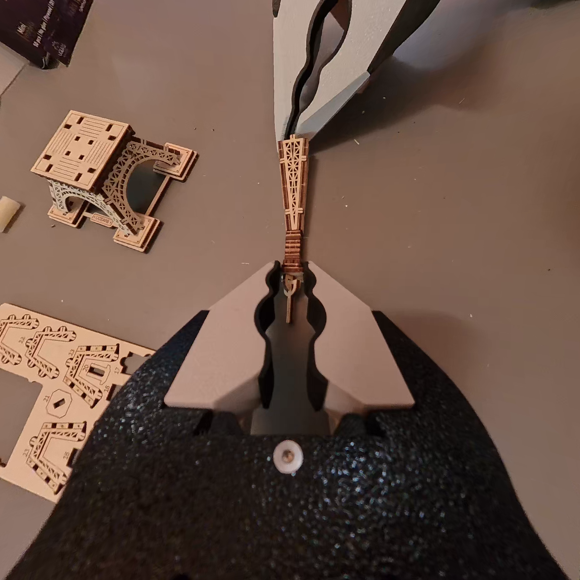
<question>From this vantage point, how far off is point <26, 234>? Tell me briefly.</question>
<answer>The z-distance from the camera to point <26, 234> is 180 millimeters.</answer>
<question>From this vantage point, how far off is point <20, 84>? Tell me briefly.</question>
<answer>The z-distance from the camera to point <20, 84> is 217 millimeters.</answer>
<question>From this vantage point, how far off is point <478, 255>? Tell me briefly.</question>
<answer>The z-distance from the camera to point <478, 255> is 146 millimeters.</answer>
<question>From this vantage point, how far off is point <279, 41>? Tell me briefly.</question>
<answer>The z-distance from the camera to point <279, 41> is 134 millimeters.</answer>
